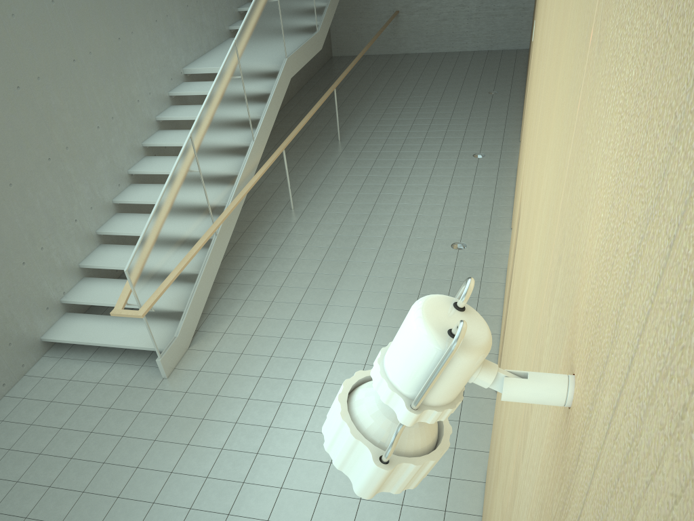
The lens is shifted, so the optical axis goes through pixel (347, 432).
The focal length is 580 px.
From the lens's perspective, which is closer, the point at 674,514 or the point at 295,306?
the point at 674,514

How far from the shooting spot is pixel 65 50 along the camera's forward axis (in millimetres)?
5983

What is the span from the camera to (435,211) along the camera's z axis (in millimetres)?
7762

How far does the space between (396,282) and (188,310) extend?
2.34m

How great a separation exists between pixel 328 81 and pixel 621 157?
47.7 feet

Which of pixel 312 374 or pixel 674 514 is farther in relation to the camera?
pixel 312 374

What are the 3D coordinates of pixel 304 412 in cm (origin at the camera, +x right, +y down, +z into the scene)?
(-38, -18, 516)

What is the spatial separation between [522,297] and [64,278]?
6.06 m

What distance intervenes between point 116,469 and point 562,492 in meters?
4.89

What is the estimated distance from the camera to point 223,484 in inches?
183

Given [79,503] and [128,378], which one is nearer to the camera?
[79,503]

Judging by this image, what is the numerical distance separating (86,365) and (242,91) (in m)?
3.61

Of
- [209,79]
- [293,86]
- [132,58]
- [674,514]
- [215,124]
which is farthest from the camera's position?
[293,86]

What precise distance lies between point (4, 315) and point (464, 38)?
500 inches

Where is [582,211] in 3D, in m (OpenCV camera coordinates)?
(0.22, -0.21, 0.54)

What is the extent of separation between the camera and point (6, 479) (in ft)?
16.0

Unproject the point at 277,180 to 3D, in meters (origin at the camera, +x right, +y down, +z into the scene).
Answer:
(-1.08, -3.94, 8.99)

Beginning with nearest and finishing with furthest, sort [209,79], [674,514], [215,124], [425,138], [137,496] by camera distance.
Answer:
[674,514]
[137,496]
[215,124]
[209,79]
[425,138]

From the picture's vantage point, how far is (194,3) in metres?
8.19

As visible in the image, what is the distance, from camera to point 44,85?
5.77 m

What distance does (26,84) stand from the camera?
5.56 meters

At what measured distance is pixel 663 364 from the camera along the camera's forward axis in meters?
0.23

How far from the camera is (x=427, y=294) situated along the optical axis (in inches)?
250
